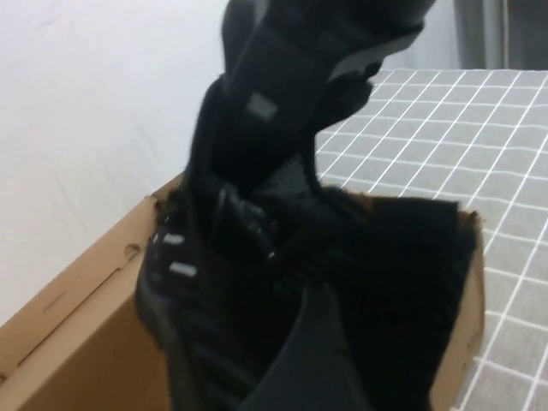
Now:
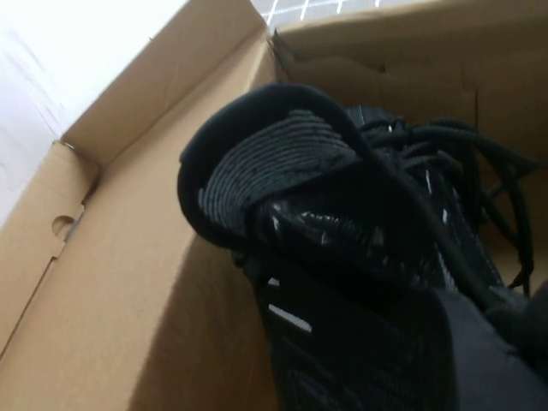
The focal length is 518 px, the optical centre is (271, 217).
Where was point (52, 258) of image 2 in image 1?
[117, 268]
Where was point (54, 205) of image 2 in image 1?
[131, 236]
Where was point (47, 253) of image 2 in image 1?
[116, 264]
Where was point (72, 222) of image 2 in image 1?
[138, 249]
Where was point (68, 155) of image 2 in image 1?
[152, 207]
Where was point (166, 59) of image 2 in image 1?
hidden
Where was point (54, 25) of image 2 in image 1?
[172, 125]
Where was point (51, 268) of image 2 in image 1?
[114, 274]
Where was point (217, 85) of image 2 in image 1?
hidden
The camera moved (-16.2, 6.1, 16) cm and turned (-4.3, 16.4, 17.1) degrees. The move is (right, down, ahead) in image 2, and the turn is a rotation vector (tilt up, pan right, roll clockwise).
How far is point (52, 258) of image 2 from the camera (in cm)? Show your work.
Same point in image 1: (117, 268)
Lens distortion: small
Corrected for the turn = (117, 268) rotated by (4.3, -16.4, -17.1) degrees = (-40, 306)
Parallax in x = -40 - 52 = -92 px
Pixels from centre = -40 - 271 = -311 px
Depth = (focal length * move right - pixels from centre * move ahead) / parallax = (518 * (-16.2) - (-311) * 16) / (-92) = (-8391.6 - (-4976)) / (-92) = -3415.6 / (-92) = 37.1 cm
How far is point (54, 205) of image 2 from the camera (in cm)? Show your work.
Same point in image 1: (131, 236)
Lens distortion: small
Corrected for the turn = (131, 236) rotated by (4.3, -16.4, -17.1) degrees = (-36, 267)
Parallax in x = -36 - 54 = -90 px
Pixels from centre = -36 - 271 = -307 px
Depth = (focal length * move right - pixels from centre * move ahead) / parallax = (518 * (-16.2) - (-307) * 16) / (-90) = (-8391.6 - (-4912)) / (-90) = -3479.6 / (-90) = 38.7 cm
